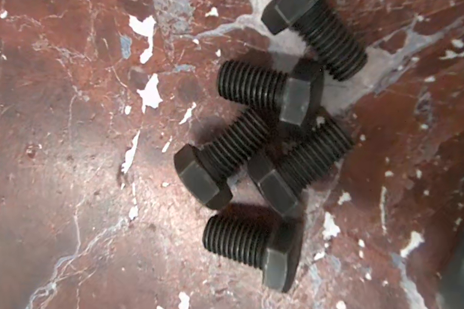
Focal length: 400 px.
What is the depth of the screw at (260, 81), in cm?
13.6
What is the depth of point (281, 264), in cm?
13.2
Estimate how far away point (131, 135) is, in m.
0.16
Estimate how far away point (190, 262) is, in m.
0.16
